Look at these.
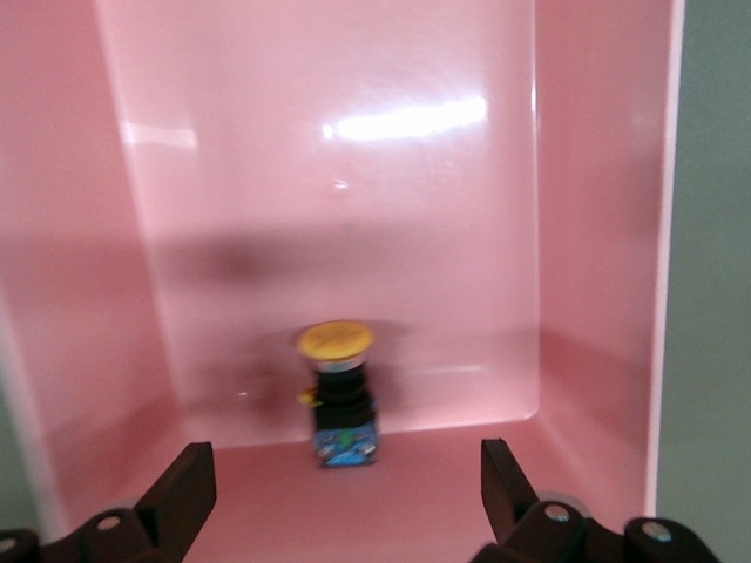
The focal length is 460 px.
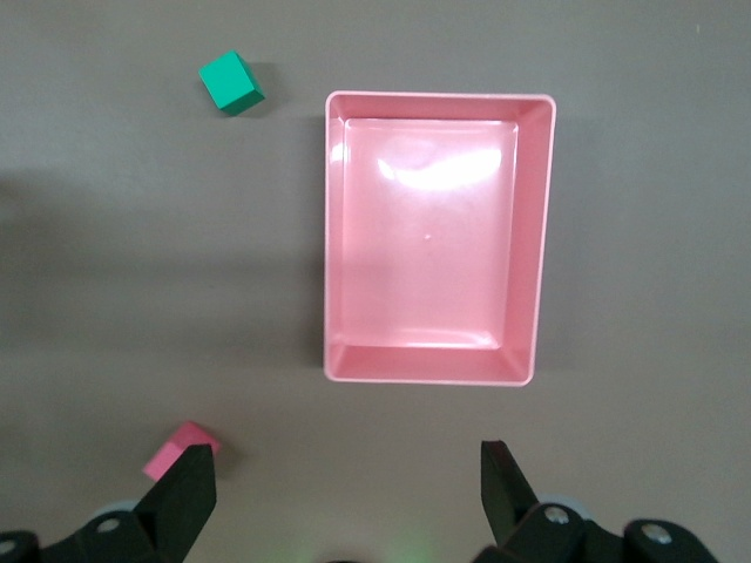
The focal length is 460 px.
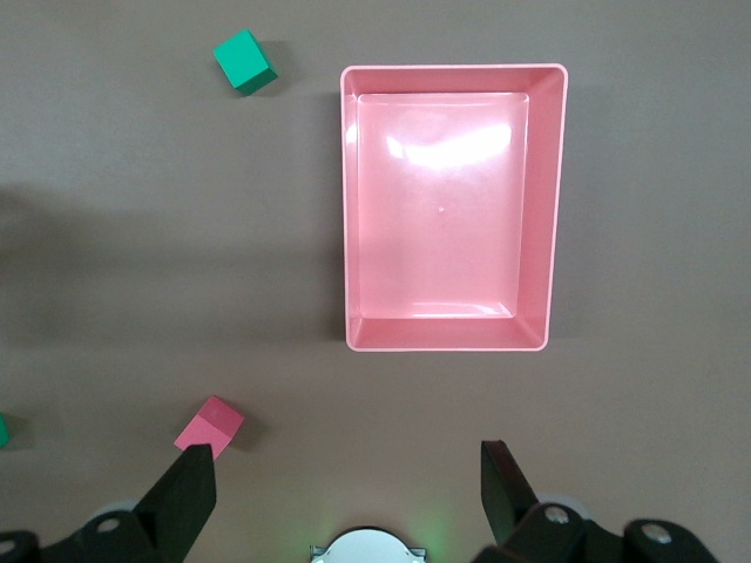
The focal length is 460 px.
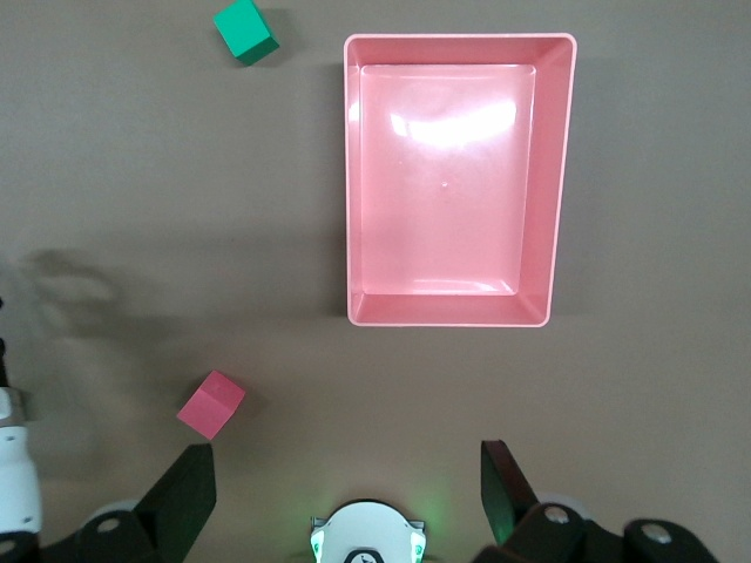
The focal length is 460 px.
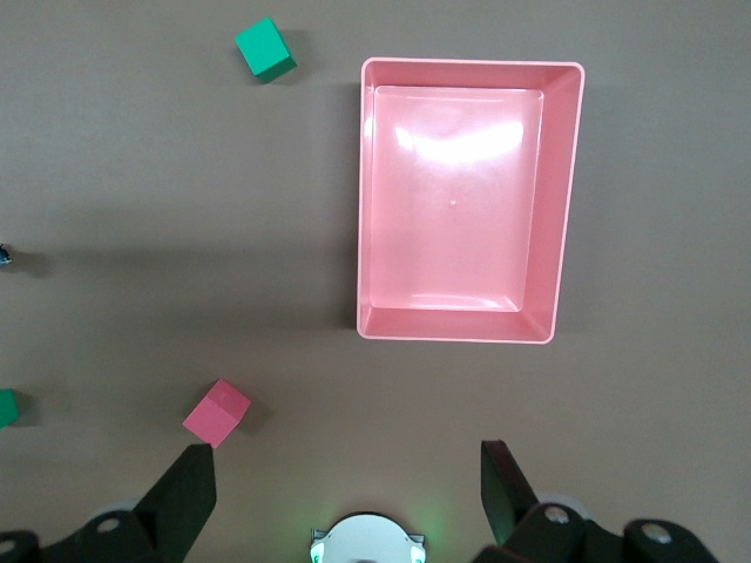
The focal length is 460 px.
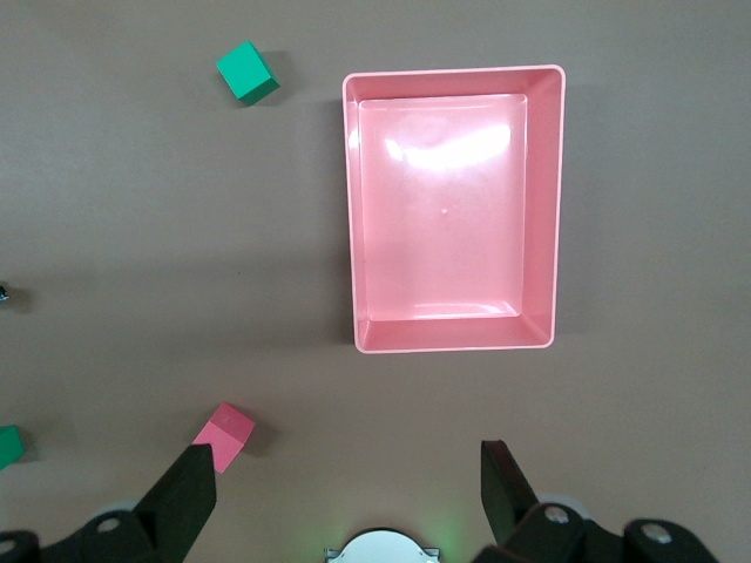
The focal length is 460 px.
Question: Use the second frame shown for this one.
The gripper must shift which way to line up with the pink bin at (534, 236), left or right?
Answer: right

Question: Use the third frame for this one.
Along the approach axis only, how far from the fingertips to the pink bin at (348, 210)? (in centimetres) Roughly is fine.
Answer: 38

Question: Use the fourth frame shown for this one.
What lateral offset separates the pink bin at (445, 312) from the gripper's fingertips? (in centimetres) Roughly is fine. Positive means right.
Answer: +10

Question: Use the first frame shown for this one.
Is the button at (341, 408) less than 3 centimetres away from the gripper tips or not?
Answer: Nope

